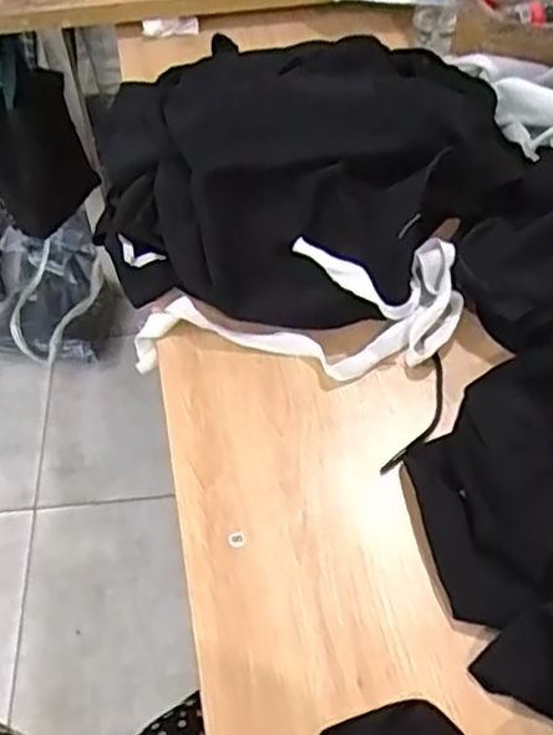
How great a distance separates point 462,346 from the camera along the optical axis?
2.122ft

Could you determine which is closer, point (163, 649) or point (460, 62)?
point (460, 62)

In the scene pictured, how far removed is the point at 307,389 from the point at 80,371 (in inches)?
40.25

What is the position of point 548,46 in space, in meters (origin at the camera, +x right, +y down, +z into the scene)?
(0.293, -0.347, 0.823)

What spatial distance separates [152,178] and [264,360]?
0.219 m

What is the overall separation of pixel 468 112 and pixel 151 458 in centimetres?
90.5

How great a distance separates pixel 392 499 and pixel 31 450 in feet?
3.471

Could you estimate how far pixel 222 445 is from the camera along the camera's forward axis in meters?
0.589

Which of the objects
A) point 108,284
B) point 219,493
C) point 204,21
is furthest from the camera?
point 108,284

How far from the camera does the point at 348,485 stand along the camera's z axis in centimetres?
58.1

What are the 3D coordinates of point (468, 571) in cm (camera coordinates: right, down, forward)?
(12.7, 13.5, 52.3)

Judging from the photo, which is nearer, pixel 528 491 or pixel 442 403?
pixel 528 491

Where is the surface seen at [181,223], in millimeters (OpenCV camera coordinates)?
(-86, -131, 684)

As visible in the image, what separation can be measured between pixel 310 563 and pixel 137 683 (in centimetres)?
78.5

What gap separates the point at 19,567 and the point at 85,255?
2.310 ft

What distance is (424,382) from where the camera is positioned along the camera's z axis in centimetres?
63.7

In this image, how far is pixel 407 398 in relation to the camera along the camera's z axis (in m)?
0.630

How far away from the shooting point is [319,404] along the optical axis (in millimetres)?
621

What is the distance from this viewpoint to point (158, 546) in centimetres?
132.8

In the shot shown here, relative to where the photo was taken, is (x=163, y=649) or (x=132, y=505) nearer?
(x=163, y=649)

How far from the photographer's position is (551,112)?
788mm

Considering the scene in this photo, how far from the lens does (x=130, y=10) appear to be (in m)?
1.017

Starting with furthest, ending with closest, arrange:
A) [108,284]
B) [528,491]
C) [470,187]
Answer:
[108,284]
[470,187]
[528,491]
